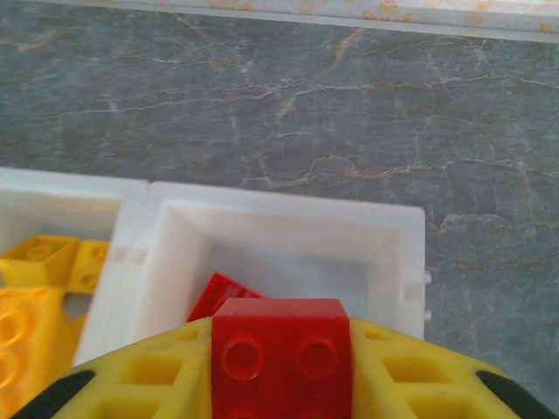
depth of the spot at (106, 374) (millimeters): 63
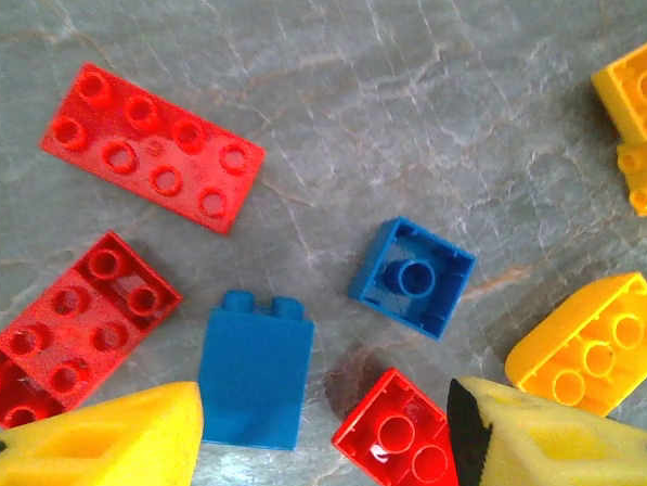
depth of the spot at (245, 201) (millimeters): 158
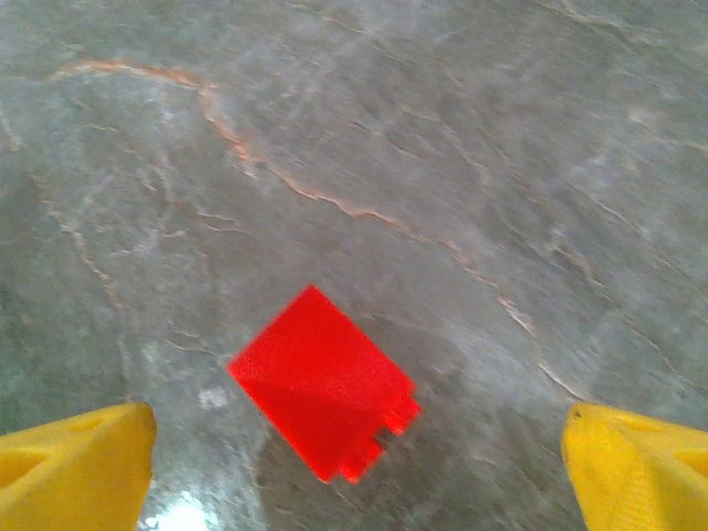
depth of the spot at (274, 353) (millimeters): 112
